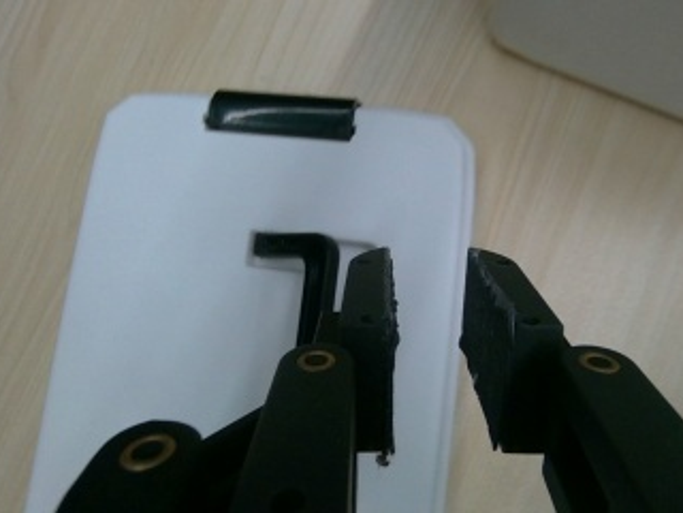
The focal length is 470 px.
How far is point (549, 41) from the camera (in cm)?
20.5
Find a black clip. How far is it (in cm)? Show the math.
Pixel: (278, 114)
Endpoints: (210, 109), (353, 120)
Size in pixels = √((353 - 210)² + (120 - 109)²) = 143 px
Physical size ≈ 6.7 cm
Depth = focal length · physical size / size in pixels = 470 · 6.7 / 143 = 22.0 cm
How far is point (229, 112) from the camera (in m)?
0.211
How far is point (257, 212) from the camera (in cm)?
20.5
